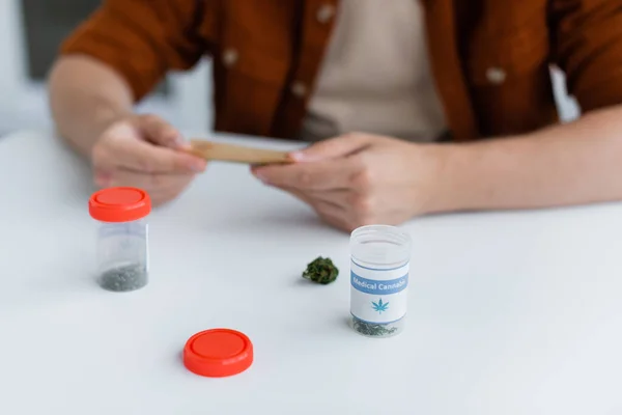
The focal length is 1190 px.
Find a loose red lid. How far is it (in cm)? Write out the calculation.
Pixel: (218, 353)
Endpoints: (184, 355), (252, 351)
Apparent size = √((252 − 184)² + (355 − 351)²) = 68 px
Real size ≈ 4.2 cm
Depth = focal length × real size / apparent size = 1190 × 4.2 / 68 = 73.5 cm
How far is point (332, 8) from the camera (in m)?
1.102
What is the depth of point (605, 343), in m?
0.763
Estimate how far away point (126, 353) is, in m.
0.750
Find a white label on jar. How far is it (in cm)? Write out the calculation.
Pixel: (378, 293)
Endpoints: (350, 289), (406, 297)
Apparent size = √((406 − 350)² + (297 − 289)²) = 57 px
Real size ≈ 3.6 cm
Depth = focal length × real size / apparent size = 1190 × 3.6 / 57 = 75.2 cm
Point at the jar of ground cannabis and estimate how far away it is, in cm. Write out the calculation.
Pixel: (378, 279)
Endpoints: (377, 336), (380, 225)
Apparent size = √((380 − 377)² + (336 − 225)²) = 111 px
Real size ≈ 7.2 cm
Depth = focal length × real size / apparent size = 1190 × 7.2 / 111 = 77.2 cm
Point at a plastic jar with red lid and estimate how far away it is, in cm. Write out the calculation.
Pixel: (121, 238)
Endpoints: (119, 188), (123, 291)
Apparent size = √((123 − 119)² + (291 − 188)²) = 103 px
Real size ≈ 7.3 cm
Depth = focal length × real size / apparent size = 1190 × 7.3 / 103 = 84.3 cm
